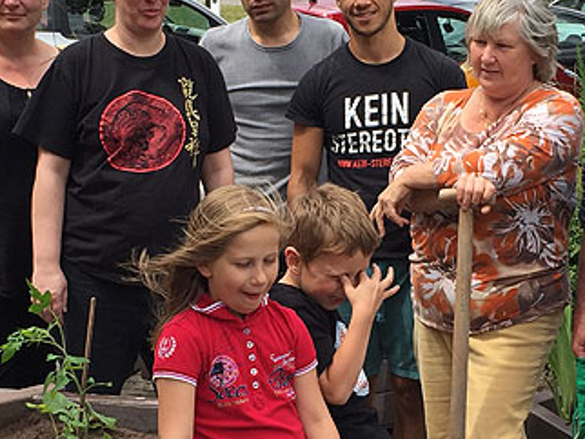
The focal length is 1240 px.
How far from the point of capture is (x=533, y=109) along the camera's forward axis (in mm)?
3297

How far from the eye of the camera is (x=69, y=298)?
141 inches

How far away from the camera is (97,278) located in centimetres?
353

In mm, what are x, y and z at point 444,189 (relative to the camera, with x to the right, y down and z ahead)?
(400, -79, 3266)

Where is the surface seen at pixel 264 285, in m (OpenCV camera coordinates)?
(-0.06, 0.14, 2.65)

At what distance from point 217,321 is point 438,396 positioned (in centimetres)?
108

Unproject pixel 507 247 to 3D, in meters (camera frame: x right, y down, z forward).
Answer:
(0.58, 0.08, 3.35)

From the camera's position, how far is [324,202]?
281cm

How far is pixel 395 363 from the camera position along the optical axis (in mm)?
3867

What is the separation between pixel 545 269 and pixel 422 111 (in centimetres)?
60

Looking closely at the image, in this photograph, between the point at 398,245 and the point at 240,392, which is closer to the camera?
the point at 240,392

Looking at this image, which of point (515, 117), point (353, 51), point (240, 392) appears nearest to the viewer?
point (240, 392)

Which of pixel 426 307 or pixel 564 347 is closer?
pixel 426 307

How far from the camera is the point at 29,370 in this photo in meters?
3.92

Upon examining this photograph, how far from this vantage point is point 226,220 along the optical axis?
2642 mm

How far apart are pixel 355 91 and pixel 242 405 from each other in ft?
4.74

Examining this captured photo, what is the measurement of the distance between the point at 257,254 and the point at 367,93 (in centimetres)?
132

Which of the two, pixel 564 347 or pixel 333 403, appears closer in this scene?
pixel 333 403

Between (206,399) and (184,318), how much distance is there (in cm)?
18

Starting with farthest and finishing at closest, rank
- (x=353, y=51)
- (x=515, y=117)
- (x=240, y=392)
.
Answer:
(x=353, y=51), (x=515, y=117), (x=240, y=392)

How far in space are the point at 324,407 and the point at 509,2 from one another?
1220 millimetres

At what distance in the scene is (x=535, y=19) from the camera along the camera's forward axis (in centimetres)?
329

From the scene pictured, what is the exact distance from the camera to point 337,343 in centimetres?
295
